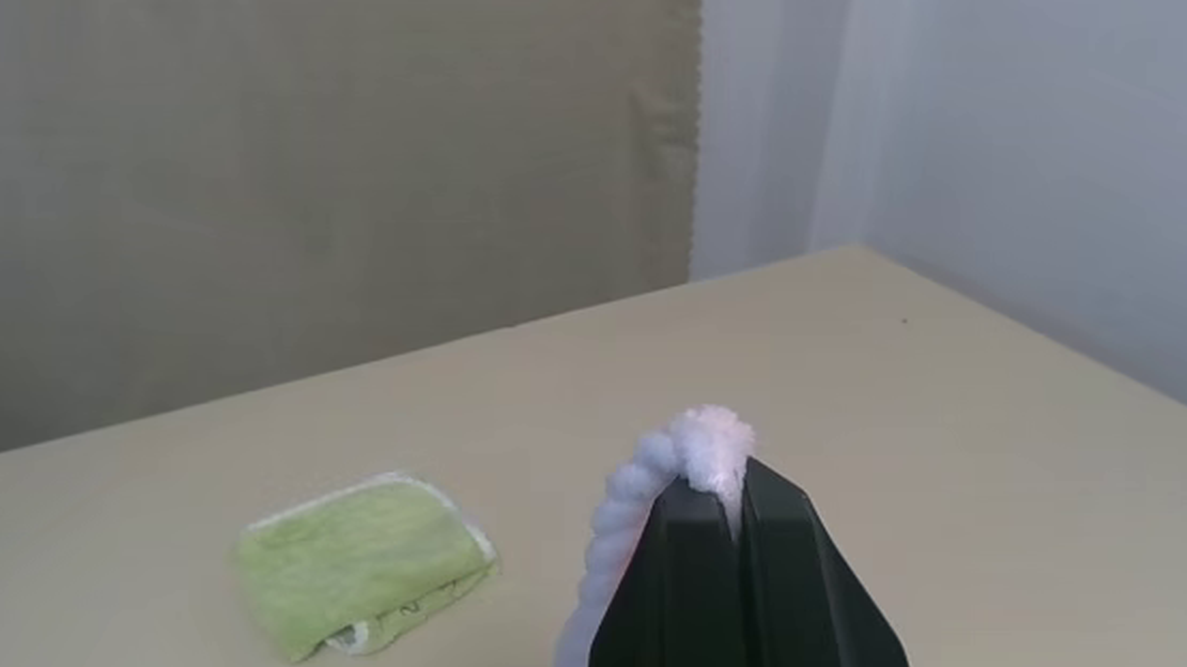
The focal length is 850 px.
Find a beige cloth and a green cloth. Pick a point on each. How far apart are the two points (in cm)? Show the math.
Beige cloth: at (289, 150), depth ≈ 121.8 cm
Green cloth: at (351, 567), depth ≈ 61.2 cm
Gap in the image plane ≈ 60.0 cm
Depth gap = 121.8 - 61.2 = 60.6 cm
Total distance = √(gap in the image plane² + depth gap²) = √(60.0² + 60.6²) = 85.3 cm
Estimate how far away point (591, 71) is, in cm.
139.2
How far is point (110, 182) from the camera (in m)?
1.126
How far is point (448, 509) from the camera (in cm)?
66.8
